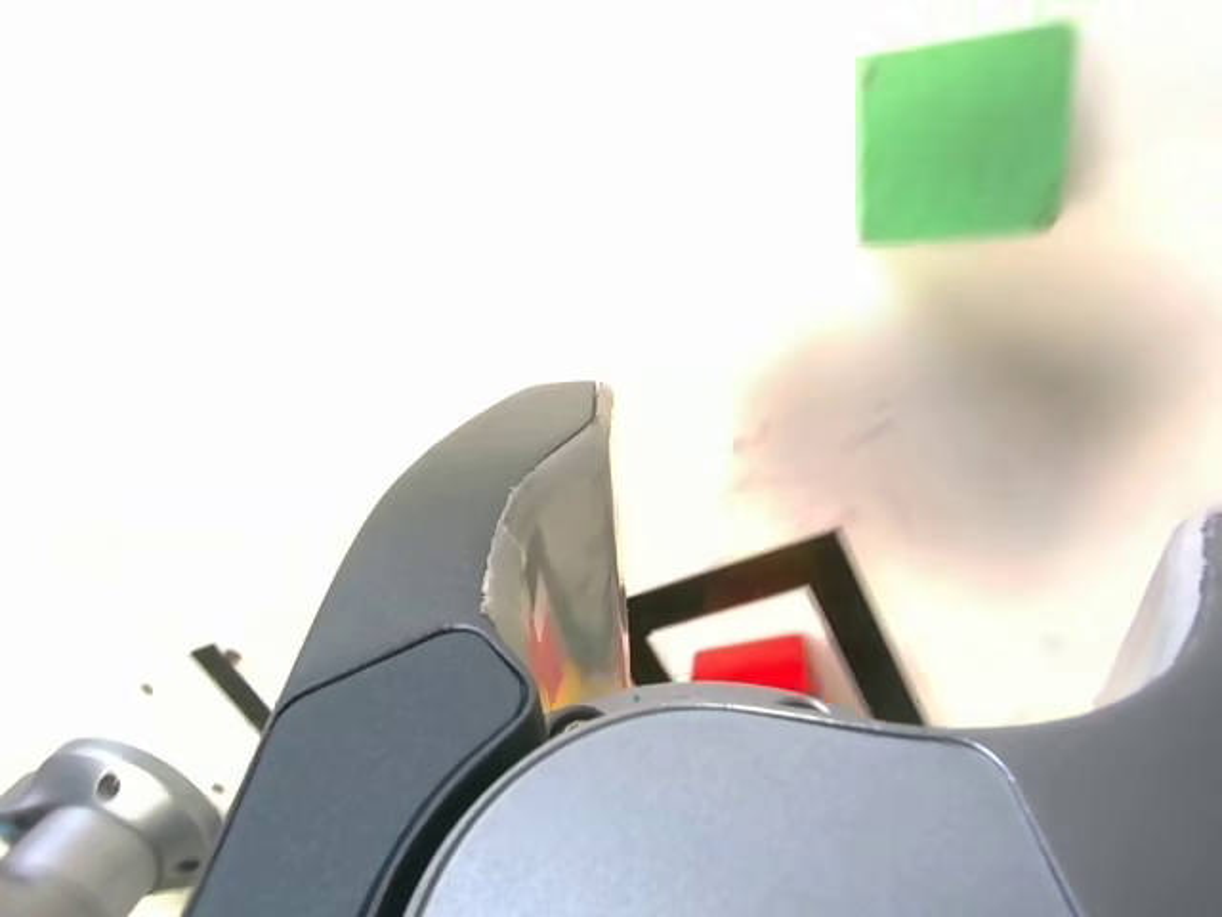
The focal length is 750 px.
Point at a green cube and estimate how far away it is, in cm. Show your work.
Position in the image: (961, 119)
Endpoints: (858, 140), (1070, 129)
Apparent size = sqrt((1070 - 858)^2 + (140 - 129)^2) = 212 px
Real size: about 4.0 cm
Distance = focal length * real size / apparent size = 750 * 4.0 / 212 = 14.2 cm
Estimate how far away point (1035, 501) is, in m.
0.22
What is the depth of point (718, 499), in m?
0.25
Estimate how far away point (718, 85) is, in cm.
19.4
